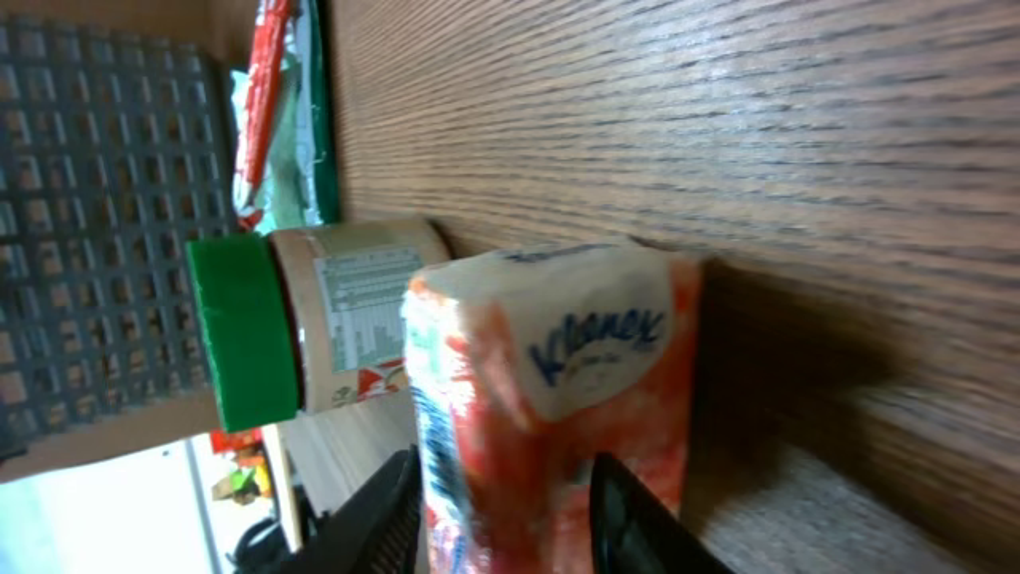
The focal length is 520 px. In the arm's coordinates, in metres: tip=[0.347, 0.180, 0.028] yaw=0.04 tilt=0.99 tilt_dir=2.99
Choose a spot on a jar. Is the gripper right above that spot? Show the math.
Jar: at (298, 287)
Spot straight below the gripper: (503, 475)
Gap right in the image ≈ -0.093 m
Gap up in the image ≈ 0.017 m
Image right, in the arm's axes = (cos(yaw), sin(yaw)) = (cos(0.04), sin(0.04)) = (0.999, 0.040)
Image up, in the arm's axes = (-sin(yaw), cos(yaw)) = (-0.040, 0.999)
Move = gap right · image right + gap up · image up = -0.093 · (0.999, 0.040) + 0.017 · (-0.040, 0.999) = (-0.094, 0.013) m
Goal = tip + move = (0.347, 0.180) + (-0.094, 0.013) = (0.253, 0.193) m
Distance to move = √((-0.094)² + 0.013²) = 0.095 m
Lined up (within 0.02 m)? 0.095 ≥ 0.02, so no
